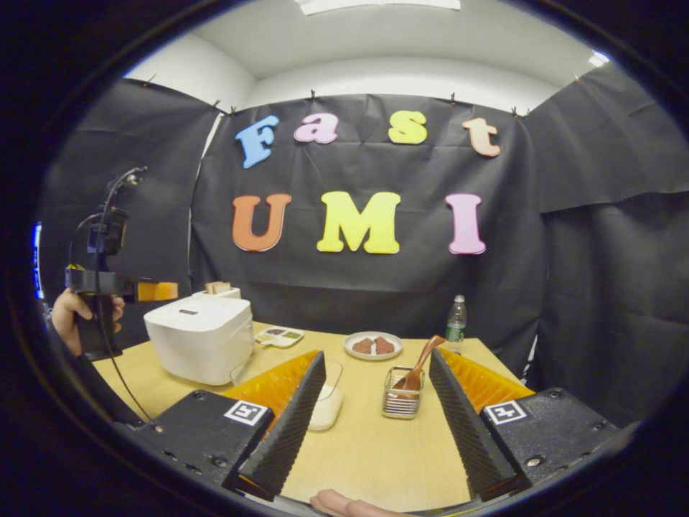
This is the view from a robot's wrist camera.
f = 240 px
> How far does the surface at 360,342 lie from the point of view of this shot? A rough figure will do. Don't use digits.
Seventy-five centimetres.
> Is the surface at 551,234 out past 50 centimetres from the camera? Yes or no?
Yes.
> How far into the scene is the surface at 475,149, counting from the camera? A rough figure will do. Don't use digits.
Eighty-eight centimetres.
